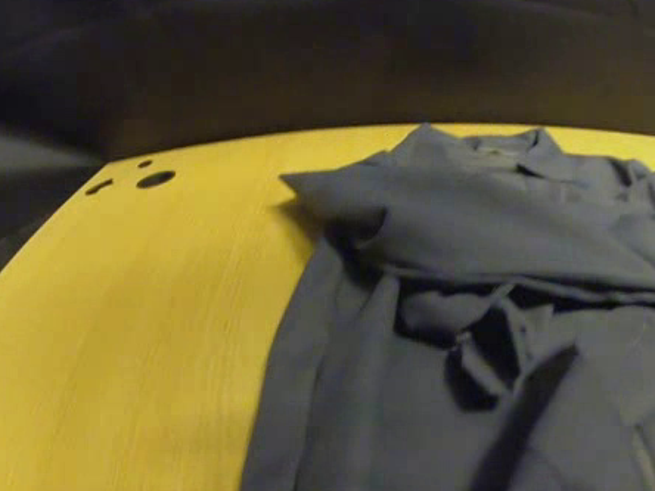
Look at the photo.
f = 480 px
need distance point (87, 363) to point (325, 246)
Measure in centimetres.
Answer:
19.9 cm
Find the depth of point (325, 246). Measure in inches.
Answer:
14.0 in
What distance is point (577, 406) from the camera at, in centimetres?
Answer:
18.4 cm
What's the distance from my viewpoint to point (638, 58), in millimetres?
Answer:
546 mm
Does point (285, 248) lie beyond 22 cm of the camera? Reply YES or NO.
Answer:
YES
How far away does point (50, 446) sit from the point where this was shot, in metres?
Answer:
0.233 m
